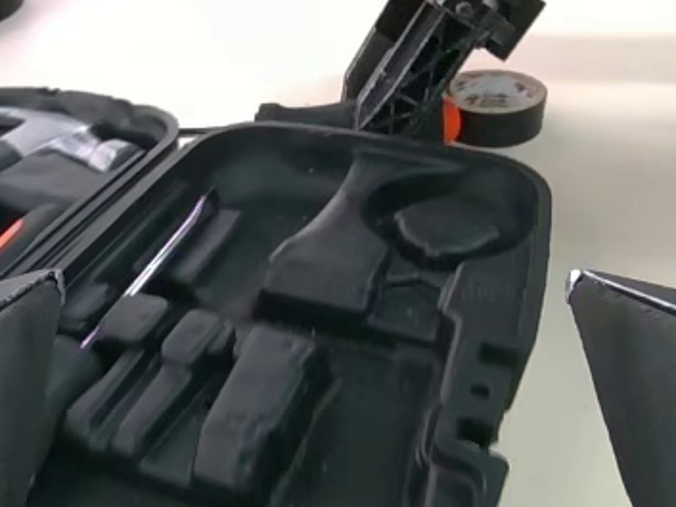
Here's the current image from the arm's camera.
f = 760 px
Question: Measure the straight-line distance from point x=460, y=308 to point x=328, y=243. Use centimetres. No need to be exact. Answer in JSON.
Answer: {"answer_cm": 5}

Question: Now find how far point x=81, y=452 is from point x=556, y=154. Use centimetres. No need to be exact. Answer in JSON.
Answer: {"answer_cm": 24}

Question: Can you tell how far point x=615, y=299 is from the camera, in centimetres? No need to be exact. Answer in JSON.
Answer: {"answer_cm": 10}

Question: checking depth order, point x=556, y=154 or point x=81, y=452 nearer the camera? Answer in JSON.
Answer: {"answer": "point x=81, y=452"}

